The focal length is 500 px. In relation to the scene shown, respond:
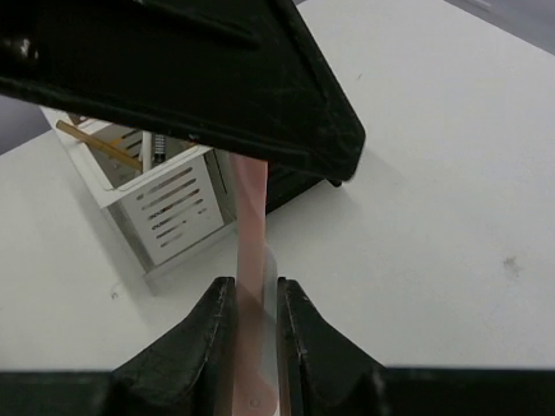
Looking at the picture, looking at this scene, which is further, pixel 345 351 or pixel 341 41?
pixel 341 41

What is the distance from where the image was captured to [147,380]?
0.072m

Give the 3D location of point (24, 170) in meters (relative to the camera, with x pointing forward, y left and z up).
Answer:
(0.590, 0.304, 0.045)

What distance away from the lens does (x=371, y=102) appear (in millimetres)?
584

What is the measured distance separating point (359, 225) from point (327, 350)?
39.6 centimetres

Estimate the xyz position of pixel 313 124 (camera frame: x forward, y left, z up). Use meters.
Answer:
(0.115, -0.008, 0.019)

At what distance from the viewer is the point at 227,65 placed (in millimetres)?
109

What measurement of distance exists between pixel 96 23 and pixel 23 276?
0.458 metres

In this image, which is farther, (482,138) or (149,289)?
(482,138)

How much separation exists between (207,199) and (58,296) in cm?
18.0

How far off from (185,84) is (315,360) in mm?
63

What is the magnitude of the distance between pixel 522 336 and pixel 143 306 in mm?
318

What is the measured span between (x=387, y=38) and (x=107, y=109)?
2.017 ft

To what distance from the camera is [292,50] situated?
111mm

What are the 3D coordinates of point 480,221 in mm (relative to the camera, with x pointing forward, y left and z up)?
(465, -185, -12)

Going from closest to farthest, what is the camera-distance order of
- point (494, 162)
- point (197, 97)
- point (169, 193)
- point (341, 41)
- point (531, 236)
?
point (197, 97), point (169, 193), point (531, 236), point (494, 162), point (341, 41)

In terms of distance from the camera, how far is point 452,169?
50.8 centimetres

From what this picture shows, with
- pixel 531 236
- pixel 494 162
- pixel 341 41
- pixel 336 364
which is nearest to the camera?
pixel 336 364

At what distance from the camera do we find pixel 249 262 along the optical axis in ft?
0.485

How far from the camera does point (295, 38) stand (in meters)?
0.110

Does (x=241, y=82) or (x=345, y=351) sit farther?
(x=241, y=82)

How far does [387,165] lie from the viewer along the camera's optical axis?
0.521 m

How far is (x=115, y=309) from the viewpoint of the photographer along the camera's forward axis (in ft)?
1.490
